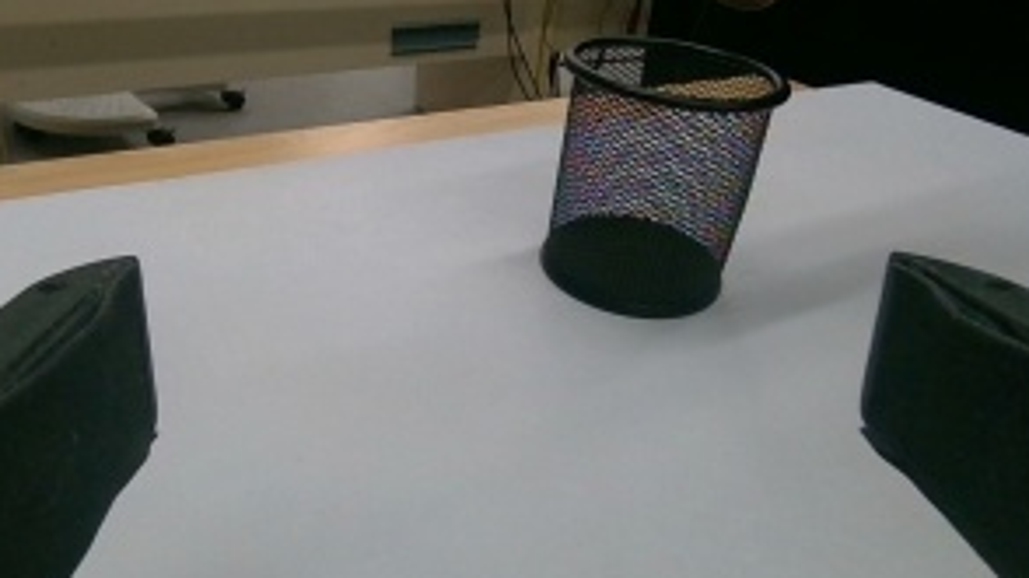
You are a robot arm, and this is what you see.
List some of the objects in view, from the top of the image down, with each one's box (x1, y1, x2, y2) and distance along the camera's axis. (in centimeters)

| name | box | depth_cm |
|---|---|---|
| black mesh pen holder | [542, 39, 791, 319] | 28.5 |
| gray office chair base | [7, 88, 245, 147] | 187.2 |

